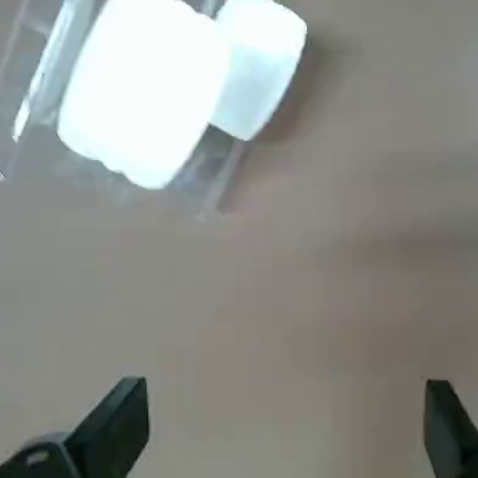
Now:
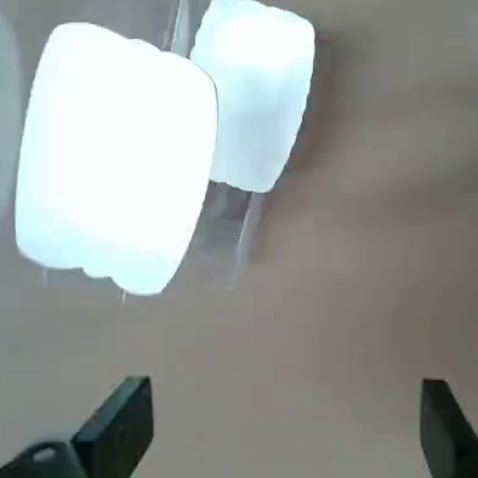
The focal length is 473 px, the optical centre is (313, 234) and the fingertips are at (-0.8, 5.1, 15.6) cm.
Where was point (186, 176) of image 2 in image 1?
[197, 106]
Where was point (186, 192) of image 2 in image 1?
[190, 117]
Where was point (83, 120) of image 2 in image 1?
[129, 50]
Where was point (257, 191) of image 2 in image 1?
[240, 138]
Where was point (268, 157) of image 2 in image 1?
[254, 113]
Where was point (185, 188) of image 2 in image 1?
[190, 114]
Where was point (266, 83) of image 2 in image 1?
[260, 60]
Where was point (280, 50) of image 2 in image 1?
[277, 37]
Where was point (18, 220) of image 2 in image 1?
[63, 110]
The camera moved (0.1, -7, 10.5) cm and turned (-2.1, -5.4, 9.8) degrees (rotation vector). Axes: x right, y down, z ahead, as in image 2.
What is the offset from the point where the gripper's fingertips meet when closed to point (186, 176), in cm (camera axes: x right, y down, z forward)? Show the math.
Same point in image 1: (197, 106)
Lens distortion: small
Corrected for the turn = (197, 106) rotated by (2.1, 5.4, -9.8) degrees = (221, 108)
Disparity in y = 108 - 176 = -68 px
Pixels from centre = 108 - 234 = -126 px
Depth = (focal length * move down - pixels from centre * move ahead) / disparity = (473 * (-7) - (-126) * 10.5) / (-68) = (-3311 - (-1323)) / (-68) = -1988 / (-68) = 29.2 cm
Right of the camera = (x - centre x) * depth / focal length = (186 - 313) * 29.2 / 473 = -7.8 cm
Down from the camera = (y - centre y) * depth / focal length = (176 - 234) * 29.2 / 473 = -3.6 cm
Offset = (right, down, depth) - fingertips = (-7.8, -3.6, 29.2) - (-0.8, 5.1, 15.6) = (-7.0, -8.7, 13.6) cm
Between the fingers? no
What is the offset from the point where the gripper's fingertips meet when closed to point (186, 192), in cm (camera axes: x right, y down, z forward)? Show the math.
Same point in image 1: (190, 117)
Lens distortion: small
Corrected for the turn = (190, 117) rotated by (2.1, 5.4, -9.8) degrees = (216, 120)
Disparity in y = 120 - 192 = -72 px
Pixels from centre = 120 - 234 = -114 px
Depth = (focal length * move down - pixels from centre * move ahead) / disparity = (473 * (-7) - (-114) * 10.5) / (-72) = (-3311 - (-1197)) / (-72) = -2114 / (-72) = 29.4 cm
Right of the camera = (x - centre x) * depth / focal length = (186 - 313) * 29.4 / 473 = -7.9 cm
Down from the camera = (y - centre y) * depth / focal length = (192 - 234) * 29.4 / 473 = -2.6 cm
Offset = (right, down, depth) - fingertips = (-7.9, -2.6, 29.4) - (-0.8, 5.1, 15.6) = (-7.1, -7.7, 13.8) cm
Between the fingers? no
